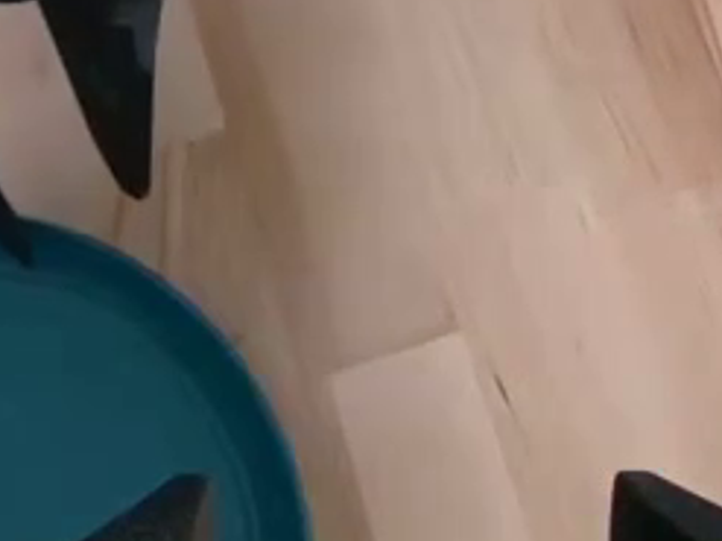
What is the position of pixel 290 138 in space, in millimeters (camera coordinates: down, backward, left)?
(-38, -281, 21)

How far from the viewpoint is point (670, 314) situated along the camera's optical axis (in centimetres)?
26.5

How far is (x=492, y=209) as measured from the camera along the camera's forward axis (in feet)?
0.898

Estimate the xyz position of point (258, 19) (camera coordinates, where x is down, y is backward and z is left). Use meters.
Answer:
(-0.074, -0.289, 0.031)

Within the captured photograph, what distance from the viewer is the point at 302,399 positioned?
268mm

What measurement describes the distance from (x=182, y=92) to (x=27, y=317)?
8.1 cm

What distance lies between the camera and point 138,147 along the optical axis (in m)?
0.250

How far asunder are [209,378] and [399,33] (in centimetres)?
11.5

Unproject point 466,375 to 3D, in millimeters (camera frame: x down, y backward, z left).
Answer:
(30, -266, -29)

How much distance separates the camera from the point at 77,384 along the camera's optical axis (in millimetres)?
262

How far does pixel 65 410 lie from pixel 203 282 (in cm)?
5.3

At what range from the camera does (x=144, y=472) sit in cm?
26.0

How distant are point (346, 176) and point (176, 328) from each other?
6.6cm

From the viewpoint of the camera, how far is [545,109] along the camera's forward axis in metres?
0.278

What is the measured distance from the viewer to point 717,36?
0.279 meters

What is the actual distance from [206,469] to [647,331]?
0.128 metres

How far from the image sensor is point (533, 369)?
26.5cm
